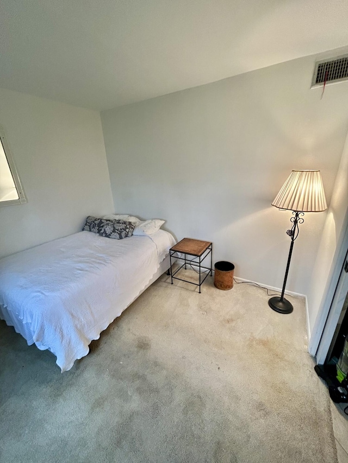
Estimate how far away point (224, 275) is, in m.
2.285
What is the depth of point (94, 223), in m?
2.716
